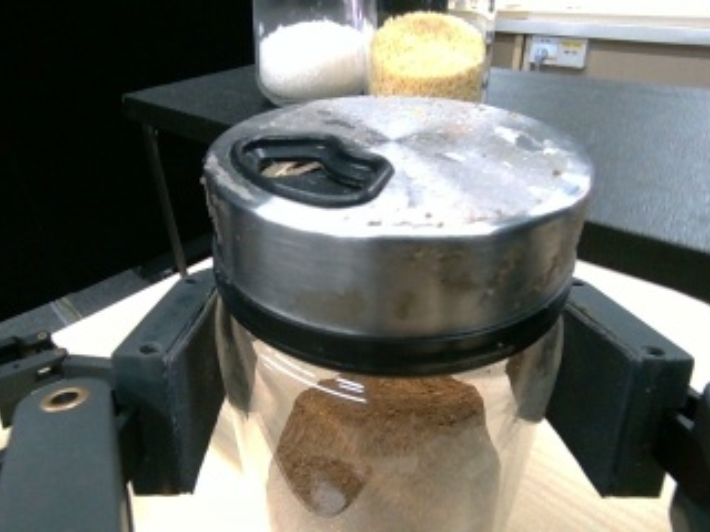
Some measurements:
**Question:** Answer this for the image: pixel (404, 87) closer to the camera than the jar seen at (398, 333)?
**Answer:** no

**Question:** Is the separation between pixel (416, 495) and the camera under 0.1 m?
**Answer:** yes

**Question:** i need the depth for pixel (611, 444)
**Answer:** I'd say 0.072 m.

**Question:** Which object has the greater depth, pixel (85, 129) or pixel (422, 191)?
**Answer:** Pixel (85, 129), it's more distant.

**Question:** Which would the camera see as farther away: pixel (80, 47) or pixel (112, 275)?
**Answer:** pixel (112, 275)

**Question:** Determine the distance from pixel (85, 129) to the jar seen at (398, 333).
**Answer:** The distance is about 1.314 m.

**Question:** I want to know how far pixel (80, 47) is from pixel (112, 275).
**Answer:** Around 0.613 m, point to point.

